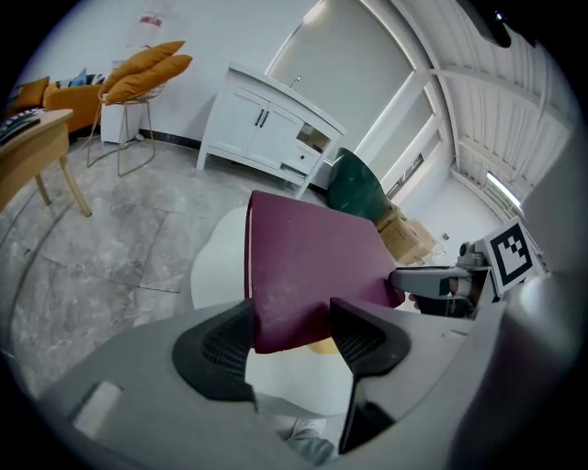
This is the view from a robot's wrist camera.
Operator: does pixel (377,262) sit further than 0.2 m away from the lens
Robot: no
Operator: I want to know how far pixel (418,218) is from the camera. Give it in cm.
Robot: 308.6 cm
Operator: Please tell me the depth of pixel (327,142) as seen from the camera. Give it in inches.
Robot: 39.9 in
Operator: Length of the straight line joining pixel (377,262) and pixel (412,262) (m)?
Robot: 2.618 m
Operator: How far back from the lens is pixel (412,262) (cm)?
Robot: 189.7 cm
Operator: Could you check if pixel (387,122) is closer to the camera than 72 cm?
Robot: no
